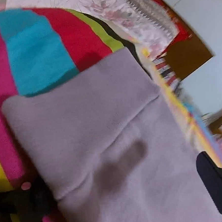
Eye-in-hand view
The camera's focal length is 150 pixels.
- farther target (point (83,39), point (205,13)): Point (205,13)
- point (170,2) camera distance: 1.15 m
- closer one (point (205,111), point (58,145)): Point (58,145)
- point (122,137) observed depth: 0.11 m
